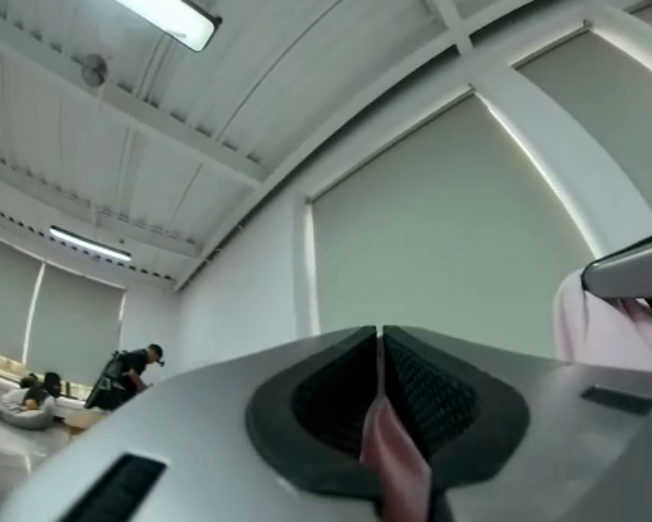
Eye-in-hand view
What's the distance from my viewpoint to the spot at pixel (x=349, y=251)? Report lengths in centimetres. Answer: The spot at pixel (x=349, y=251) sits about 148 cm away.
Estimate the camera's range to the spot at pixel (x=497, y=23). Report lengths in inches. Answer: 26 in, roughly.
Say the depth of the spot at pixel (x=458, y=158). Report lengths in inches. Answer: That's 39 in.
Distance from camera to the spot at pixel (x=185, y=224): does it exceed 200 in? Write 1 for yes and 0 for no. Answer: 0
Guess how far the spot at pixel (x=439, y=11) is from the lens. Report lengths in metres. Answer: About 0.65 m.
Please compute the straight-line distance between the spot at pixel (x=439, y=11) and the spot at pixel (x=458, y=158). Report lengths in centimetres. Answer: About 88 cm.
